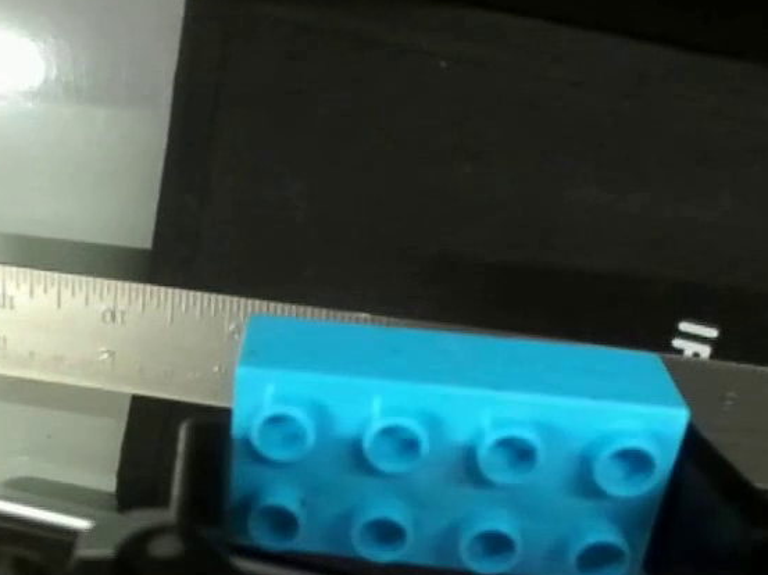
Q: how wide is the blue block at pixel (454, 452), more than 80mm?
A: No.
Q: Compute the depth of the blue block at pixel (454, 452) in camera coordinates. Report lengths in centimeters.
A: 14.7cm.
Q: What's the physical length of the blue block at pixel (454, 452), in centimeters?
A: 6.3cm.
